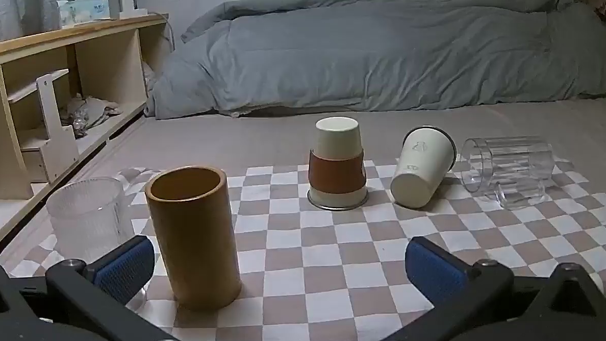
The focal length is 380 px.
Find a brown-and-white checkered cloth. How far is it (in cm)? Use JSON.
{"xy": [324, 276], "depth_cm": 36.4}
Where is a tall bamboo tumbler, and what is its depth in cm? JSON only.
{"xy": [188, 200], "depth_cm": 28.6}
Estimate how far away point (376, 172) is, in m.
0.568
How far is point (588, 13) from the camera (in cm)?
121.6
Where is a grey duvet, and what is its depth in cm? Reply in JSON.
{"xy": [350, 50], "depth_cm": 116.1}
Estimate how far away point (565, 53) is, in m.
1.141
